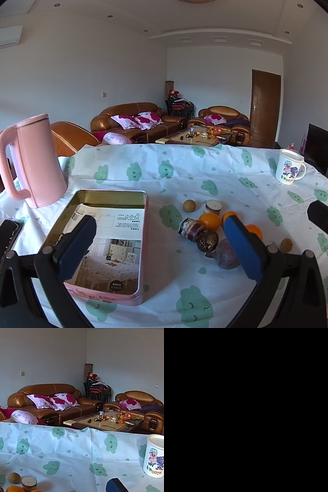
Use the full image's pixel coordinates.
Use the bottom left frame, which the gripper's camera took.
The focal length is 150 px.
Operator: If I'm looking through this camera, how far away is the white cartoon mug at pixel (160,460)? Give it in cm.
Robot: ~35.2 cm
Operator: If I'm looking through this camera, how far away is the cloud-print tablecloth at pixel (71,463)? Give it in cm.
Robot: ~41.1 cm
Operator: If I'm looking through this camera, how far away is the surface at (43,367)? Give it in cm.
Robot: ~342.6 cm
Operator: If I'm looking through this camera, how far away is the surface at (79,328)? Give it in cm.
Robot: ~449.4 cm
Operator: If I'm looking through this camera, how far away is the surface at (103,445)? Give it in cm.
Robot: ~47.6 cm
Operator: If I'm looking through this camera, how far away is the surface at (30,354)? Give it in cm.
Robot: ~305.0 cm
